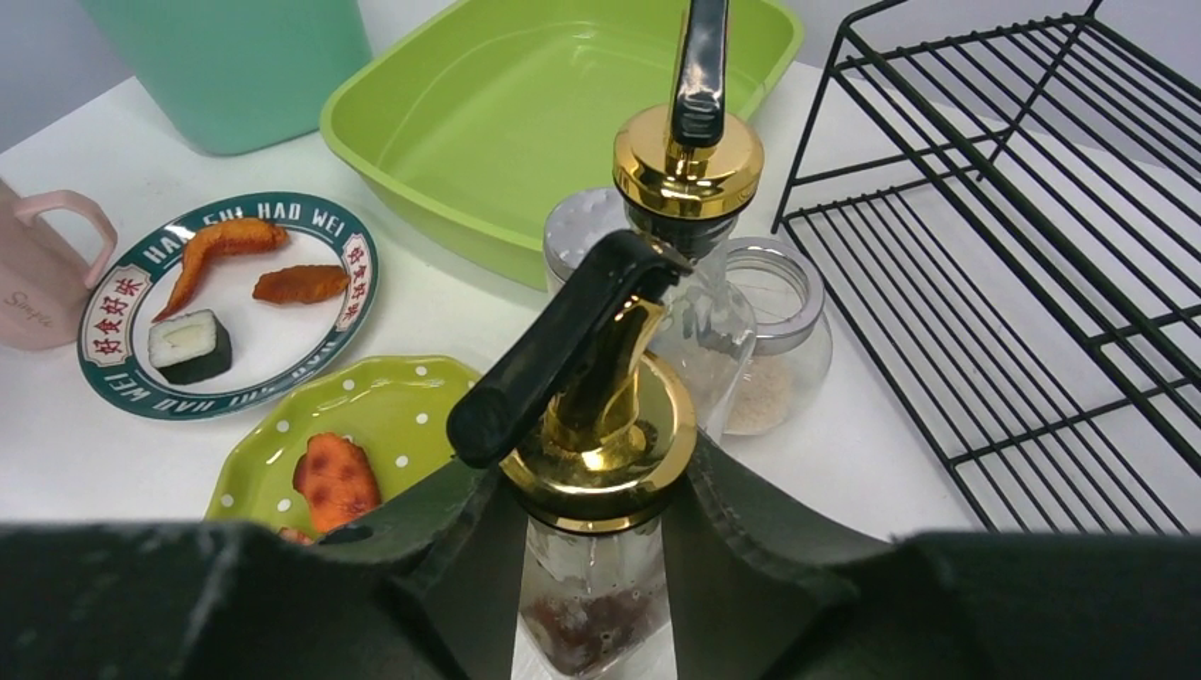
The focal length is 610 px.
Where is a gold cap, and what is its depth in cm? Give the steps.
Location: (690, 183)
Edges: (614, 152), (761, 175)
Apparent size = √((761 - 614)² + (175 - 152)²) = 149 px
Real size ≈ 3.4 cm
Depth = focal length × real size / apparent size = 610 × 3.4 / 149 = 13.9 cm
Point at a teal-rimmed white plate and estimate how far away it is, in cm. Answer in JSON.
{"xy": [285, 336], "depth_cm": 42.2}
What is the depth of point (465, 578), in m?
0.07
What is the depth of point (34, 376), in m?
0.41
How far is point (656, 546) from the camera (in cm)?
12.4
